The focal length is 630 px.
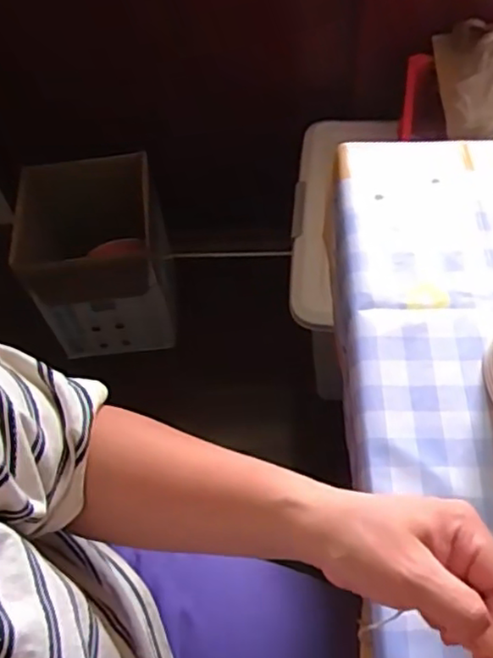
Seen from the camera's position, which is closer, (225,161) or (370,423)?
(370,423)

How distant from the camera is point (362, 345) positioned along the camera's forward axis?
0.499m

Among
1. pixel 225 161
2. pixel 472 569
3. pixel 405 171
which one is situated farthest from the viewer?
pixel 225 161

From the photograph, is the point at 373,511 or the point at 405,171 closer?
the point at 373,511

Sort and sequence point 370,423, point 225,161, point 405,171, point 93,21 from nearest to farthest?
1. point 370,423
2. point 405,171
3. point 93,21
4. point 225,161

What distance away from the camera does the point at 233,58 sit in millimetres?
1038

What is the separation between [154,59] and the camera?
1044 millimetres

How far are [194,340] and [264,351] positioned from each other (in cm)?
15.5

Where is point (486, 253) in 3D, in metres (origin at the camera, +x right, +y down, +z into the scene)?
(0.206, -0.065, 0.542)

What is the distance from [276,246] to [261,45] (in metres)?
0.500

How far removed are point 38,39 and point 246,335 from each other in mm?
663

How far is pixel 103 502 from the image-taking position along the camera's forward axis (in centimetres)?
40.1

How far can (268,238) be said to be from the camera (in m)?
1.429

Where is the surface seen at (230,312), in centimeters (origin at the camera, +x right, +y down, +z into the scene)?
(-3.4, -3.6, 137.4)

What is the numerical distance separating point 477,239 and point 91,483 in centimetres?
37.8

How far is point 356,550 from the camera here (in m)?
0.312

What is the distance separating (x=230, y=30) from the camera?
0.986m

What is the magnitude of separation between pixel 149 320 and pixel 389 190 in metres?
0.749

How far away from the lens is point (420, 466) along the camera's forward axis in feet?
1.455

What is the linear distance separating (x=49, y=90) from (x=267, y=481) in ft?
3.153

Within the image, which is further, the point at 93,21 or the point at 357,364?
the point at 93,21

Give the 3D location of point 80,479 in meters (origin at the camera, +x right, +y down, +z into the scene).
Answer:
(-0.103, 0.094, 0.394)

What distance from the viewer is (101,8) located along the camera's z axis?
3.123 ft
